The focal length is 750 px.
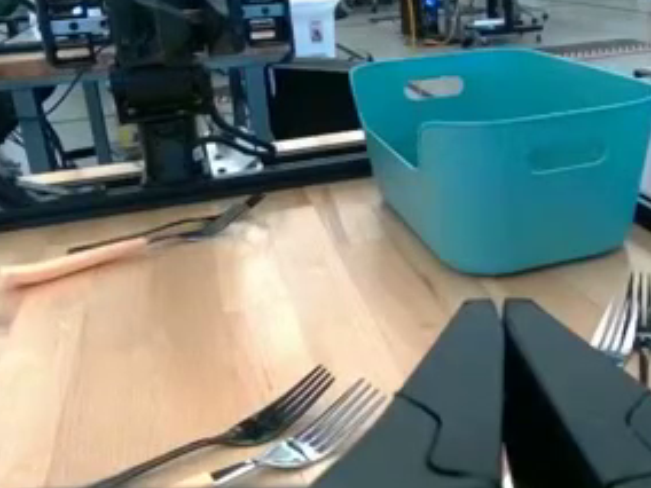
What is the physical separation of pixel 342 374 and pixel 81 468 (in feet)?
0.466

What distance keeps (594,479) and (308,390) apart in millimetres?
372

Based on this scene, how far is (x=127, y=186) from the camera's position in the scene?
0.782 meters

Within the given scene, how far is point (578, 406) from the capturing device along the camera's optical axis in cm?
7.1

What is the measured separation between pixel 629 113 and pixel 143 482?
14.26 inches

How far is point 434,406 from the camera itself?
0.073 meters

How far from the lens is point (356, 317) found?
19.56 inches

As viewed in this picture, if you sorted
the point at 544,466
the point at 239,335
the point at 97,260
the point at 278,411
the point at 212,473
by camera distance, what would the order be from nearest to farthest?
1. the point at 544,466
2. the point at 212,473
3. the point at 278,411
4. the point at 239,335
5. the point at 97,260

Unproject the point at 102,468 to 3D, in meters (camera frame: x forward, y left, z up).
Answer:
(0.387, 0.107, -0.109)

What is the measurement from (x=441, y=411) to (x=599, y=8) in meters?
5.124

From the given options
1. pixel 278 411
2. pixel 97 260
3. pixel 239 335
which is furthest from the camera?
pixel 97 260

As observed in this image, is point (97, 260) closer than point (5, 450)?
No

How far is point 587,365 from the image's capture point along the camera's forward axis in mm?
80

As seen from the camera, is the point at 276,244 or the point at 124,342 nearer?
the point at 124,342

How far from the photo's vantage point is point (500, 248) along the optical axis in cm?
50.8

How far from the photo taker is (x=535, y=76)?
68.1 centimetres

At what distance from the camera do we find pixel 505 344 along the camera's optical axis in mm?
88

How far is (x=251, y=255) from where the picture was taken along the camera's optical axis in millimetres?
612

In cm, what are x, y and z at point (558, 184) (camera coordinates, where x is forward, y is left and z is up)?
(48.6, -15.5, 4.0)

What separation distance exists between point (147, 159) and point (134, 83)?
79mm

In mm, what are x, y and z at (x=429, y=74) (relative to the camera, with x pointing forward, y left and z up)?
(711, -101, 163)

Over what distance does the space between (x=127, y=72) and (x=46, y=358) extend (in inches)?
11.78

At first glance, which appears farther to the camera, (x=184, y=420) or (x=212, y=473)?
(x=184, y=420)
